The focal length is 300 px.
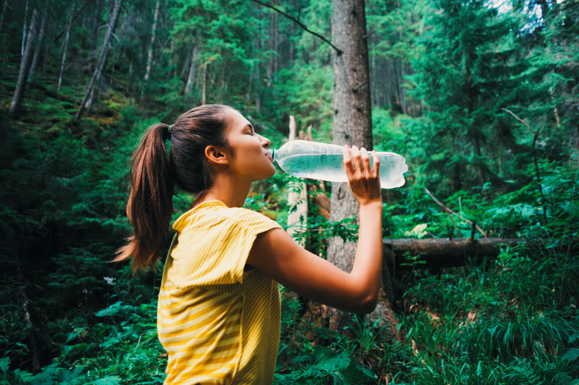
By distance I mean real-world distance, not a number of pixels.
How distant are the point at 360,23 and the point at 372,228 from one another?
12.7 ft

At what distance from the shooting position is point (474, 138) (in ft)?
30.0

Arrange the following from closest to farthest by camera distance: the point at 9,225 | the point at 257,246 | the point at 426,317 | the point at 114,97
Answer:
the point at 257,246, the point at 426,317, the point at 9,225, the point at 114,97

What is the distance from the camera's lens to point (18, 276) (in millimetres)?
4539

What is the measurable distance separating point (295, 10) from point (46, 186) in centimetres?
576

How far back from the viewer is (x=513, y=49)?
903 centimetres

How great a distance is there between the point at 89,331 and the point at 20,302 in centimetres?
96

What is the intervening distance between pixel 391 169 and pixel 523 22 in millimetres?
9431

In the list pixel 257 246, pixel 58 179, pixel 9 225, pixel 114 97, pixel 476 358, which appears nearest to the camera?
pixel 257 246

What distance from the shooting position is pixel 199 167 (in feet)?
4.89

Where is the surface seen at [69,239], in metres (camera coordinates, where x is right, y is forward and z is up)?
(-4.32, 5.84, -0.92)

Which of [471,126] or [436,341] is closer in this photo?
[436,341]

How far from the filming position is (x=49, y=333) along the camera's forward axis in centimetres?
405

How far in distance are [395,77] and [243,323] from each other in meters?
32.9

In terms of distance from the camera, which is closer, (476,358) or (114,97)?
(476,358)

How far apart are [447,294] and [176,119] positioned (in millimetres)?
3877

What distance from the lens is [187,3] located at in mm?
14234

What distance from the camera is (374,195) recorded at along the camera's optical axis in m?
1.37

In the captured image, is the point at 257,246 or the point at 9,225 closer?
the point at 257,246

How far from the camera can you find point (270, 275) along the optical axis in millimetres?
1129

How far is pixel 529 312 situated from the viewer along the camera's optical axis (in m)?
3.32

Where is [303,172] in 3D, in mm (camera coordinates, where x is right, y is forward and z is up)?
(111, 2445, 163)

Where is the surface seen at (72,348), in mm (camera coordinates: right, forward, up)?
(-2595, 3568, -1870)
